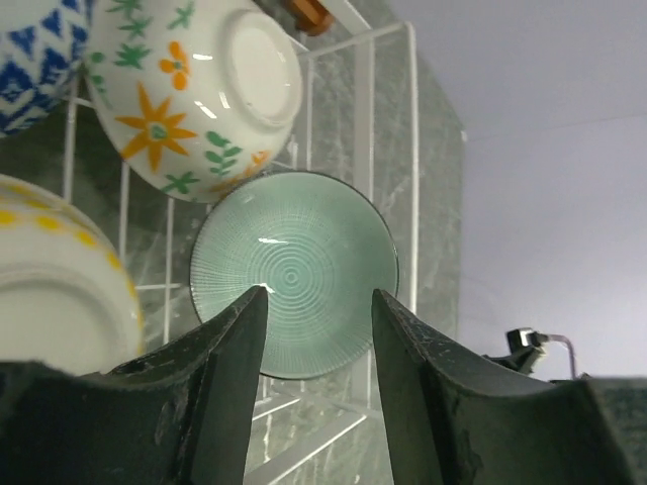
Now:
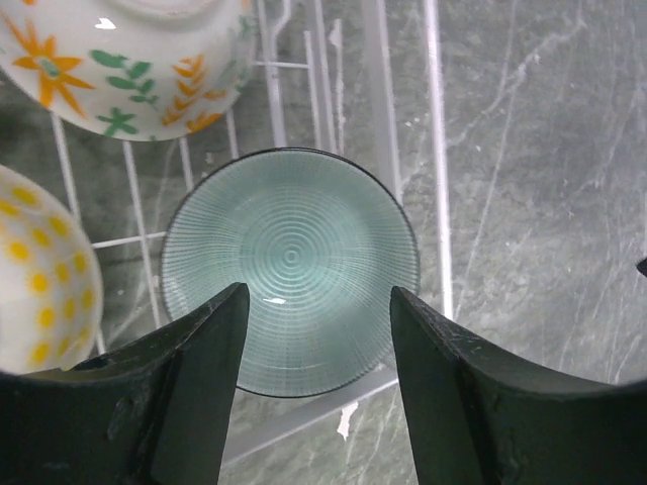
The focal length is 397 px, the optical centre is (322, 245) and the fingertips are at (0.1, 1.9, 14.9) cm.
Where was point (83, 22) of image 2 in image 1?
[214, 112]
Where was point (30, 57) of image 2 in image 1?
[143, 120]
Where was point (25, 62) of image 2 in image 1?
[133, 121]
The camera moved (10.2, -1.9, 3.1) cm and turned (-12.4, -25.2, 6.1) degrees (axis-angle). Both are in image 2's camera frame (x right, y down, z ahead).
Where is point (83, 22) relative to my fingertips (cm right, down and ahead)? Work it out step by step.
In image 1: (214, 112)
Lens distortion: small
Corrected for the turn = (214, 112) rotated by (12.4, 25.2, -6.1) degrees = (371, 16)
Disparity in x = 371 - 83 = 288 px
Pixels from centre = 371 - 322 = 49 px
Depth = (focal length · move right - pixels from centre · move ahead) / disparity = (397 · 10.2 - 49 · 3.1) / 288 = (4049.4 - 151.9) / 288 = 3897.5 / 288 = 13.5 cm
Right of the camera ≈ -8.3 cm
Down from the camera ≈ -7.7 cm
From the fingertips = (right, down, depth) - fingertips = (-8.3, -7.7, 13.5) - (0.1, 1.9, 14.9) = (-8.4, -9.6, -1.4) cm
Between the fingers? no
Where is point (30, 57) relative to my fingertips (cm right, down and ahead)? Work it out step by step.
In image 1: (143, 120)
Lens distortion: small
Corrected for the turn = (143, 120) rotated by (12.4, 25.2, -6.1) degrees = (306, 46)
Disparity in x = 306 - 30 = 276 px
Pixels from centre = 306 - 322 = -16 px
Depth = (focal length · move right - pixels from centre · move ahead) / disparity = (397 · 10.2 - (-16) · 3.1) / 276 = (4049.4 - (-49.6)) / 276 = 4099 / 276 = 14.9 cm
Right of the camera ≈ -11.1 cm
Down from the camera ≈ -7.2 cm
From the fingertips = (right, down, depth) - fingertips = (-11.1, -7.2, 14.9) - (0.1, 1.9, 14.9) = (-11.2, -9.1, 0.0) cm
Between the fingers? no
